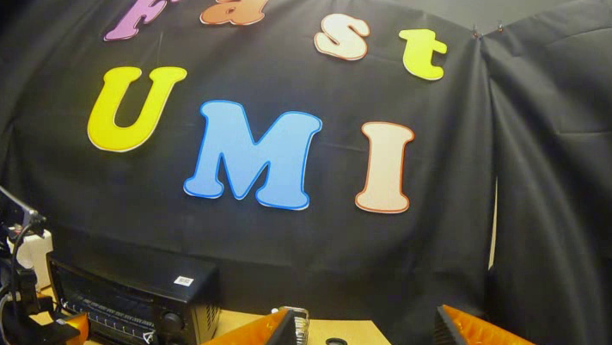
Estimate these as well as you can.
**Question:** What's the depth to the spot at pixel (566,198)?
1) 84.5 centimeters
2) 35.0 centimeters
3) 22.5 centimeters
4) 54.4 centimeters
**Answer:** 4

**Question:** Report the depth value at the spot at pixel (193,209).
1) 68.0 centimeters
2) 14.6 centimeters
3) 31.5 centimeters
**Answer:** 1

**Question:** Distance from camera: which is greater, the spot at pixel (397,321) or the spot at pixel (438,33)?
1) the spot at pixel (397,321)
2) the spot at pixel (438,33)
**Answer:** 2

**Question:** Tell me if the spot at pixel (505,312) is beyond 30 centimeters from the camera.
1) Yes
2) No
**Answer:** 1

**Question:** Less than 40 centimeters from the camera: is that where the spot at pixel (553,227) is?
1) Yes
2) No
**Answer:** 2

**Question:** i need the depth for the spot at pixel (583,297)
1) 18.4 centimeters
2) 39.3 centimeters
3) 84.1 centimeters
4) 180.0 centimeters
**Answer:** 2

